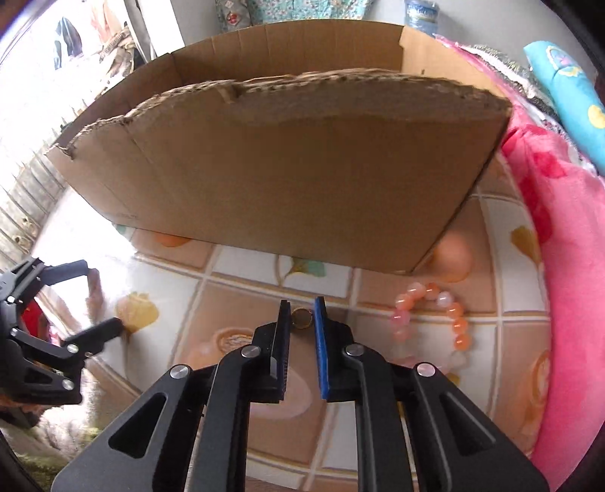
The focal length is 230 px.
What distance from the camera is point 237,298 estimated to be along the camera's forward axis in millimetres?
139

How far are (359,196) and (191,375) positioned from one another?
0.09 meters

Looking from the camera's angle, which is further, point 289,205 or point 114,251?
point 114,251

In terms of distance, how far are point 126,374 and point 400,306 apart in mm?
191

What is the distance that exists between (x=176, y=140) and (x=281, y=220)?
0.06 metres

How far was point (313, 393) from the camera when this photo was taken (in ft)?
0.35

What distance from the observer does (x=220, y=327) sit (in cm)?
13.0

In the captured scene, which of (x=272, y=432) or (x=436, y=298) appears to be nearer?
(x=272, y=432)

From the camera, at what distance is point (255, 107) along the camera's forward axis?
0.190 feet

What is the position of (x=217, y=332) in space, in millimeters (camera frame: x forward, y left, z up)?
(129, 50, -50)

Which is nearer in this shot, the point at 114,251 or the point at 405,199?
the point at 405,199

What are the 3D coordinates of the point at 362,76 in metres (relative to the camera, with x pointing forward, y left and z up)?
(0.044, -0.015, 0.042)

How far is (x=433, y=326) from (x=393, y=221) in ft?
0.23

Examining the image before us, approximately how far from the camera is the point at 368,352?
0.251ft

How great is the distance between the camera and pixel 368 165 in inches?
2.71

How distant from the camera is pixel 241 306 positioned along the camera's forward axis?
0.445 feet

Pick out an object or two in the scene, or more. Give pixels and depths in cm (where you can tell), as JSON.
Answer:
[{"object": "small gold ring", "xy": [301, 317]}, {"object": "table", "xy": [212, 299], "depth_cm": 14.0}]

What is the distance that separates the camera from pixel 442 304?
0.11 m
